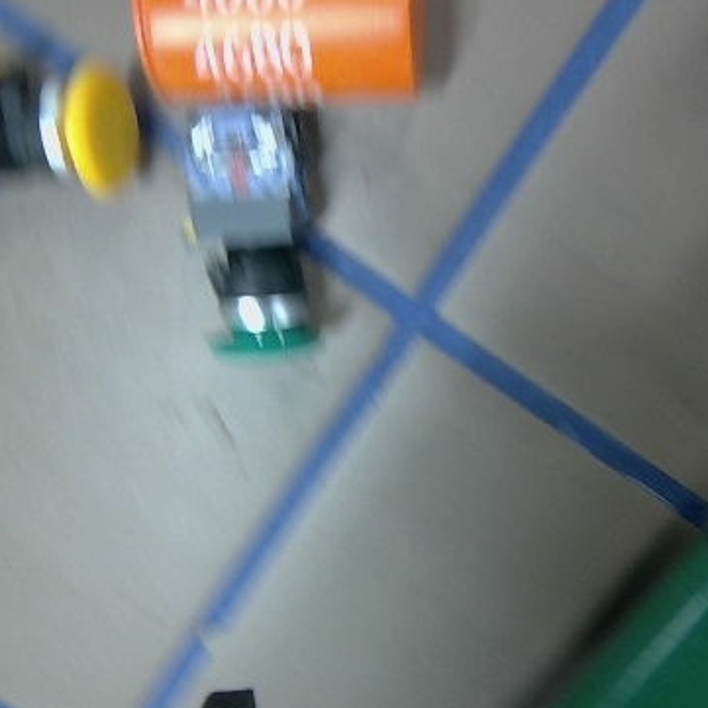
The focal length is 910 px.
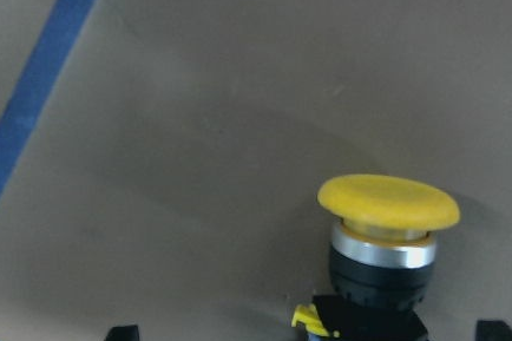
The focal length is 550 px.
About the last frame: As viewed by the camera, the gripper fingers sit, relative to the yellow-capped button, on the left.
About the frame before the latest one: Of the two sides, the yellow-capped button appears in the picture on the left.
